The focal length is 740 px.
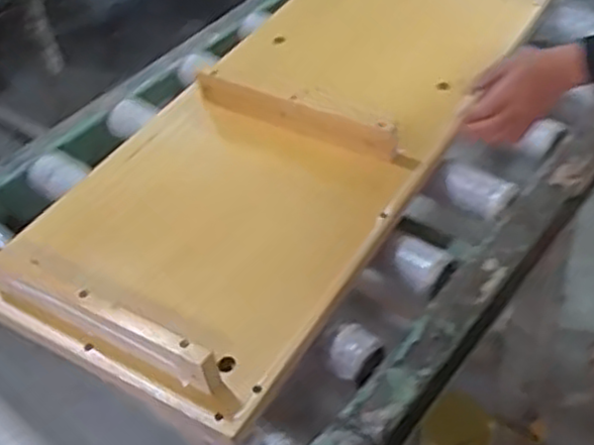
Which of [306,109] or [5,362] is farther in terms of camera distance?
[5,362]

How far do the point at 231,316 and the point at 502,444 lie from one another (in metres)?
0.88

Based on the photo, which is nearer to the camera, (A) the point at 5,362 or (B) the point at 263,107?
(B) the point at 263,107

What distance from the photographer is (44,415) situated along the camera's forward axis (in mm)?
1562

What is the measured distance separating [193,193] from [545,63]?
1.506ft

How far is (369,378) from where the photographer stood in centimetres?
79.2

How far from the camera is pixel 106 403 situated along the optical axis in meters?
1.59

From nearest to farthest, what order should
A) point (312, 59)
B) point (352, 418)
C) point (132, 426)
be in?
point (352, 418) < point (312, 59) < point (132, 426)

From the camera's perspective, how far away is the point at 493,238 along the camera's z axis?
908mm

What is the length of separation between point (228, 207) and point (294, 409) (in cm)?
56.3

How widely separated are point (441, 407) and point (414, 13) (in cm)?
64.2

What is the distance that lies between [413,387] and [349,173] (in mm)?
286

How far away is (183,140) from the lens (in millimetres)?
1011

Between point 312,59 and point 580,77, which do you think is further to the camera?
point 312,59

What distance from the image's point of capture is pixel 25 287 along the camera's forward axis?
0.81 meters

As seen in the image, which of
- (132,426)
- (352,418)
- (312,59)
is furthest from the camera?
(132,426)

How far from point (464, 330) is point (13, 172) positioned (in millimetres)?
655

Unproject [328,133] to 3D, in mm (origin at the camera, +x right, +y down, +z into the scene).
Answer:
(43, -117, 965)

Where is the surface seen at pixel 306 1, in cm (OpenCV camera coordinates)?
(1.8, -37.8, 125.6)

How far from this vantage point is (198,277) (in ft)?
2.82

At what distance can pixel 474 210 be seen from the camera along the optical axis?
94.2 cm

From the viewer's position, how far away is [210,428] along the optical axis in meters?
0.73

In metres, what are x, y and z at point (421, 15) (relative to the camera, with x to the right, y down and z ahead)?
(0.205, -0.340, 1.196)
